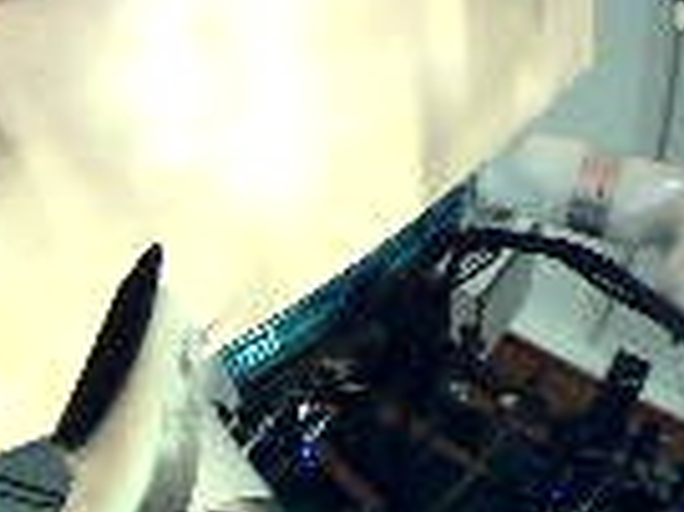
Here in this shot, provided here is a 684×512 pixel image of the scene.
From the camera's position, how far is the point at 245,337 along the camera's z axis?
31.6 cm

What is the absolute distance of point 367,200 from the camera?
10.49 inches

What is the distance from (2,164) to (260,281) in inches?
6.05

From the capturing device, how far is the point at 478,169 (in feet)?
1.457

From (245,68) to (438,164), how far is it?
7.82 inches

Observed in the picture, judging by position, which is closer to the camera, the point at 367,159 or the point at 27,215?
the point at 27,215

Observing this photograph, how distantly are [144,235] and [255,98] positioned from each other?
0.085 metres

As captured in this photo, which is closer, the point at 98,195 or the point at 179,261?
the point at 98,195

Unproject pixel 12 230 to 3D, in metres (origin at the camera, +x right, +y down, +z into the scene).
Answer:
(-0.130, 0.000, 0.121)

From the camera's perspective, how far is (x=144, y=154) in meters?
0.145

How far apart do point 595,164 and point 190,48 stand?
1.340ft

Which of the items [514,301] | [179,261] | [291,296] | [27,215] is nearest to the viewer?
[27,215]

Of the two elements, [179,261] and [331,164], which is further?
[331,164]

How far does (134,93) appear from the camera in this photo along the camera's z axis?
0.129 metres

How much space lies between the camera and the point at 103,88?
0.119 m

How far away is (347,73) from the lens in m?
0.203

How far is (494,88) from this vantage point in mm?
337

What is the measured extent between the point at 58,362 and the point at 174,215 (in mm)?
99

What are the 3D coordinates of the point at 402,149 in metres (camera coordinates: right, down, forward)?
(0.045, -0.073, 0.270)

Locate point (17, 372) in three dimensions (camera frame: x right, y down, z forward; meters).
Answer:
(-0.150, 0.071, 0.151)

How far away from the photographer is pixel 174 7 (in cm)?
12.1

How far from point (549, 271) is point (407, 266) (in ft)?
4.399

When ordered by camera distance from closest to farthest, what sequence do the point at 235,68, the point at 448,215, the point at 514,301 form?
1. the point at 235,68
2. the point at 448,215
3. the point at 514,301
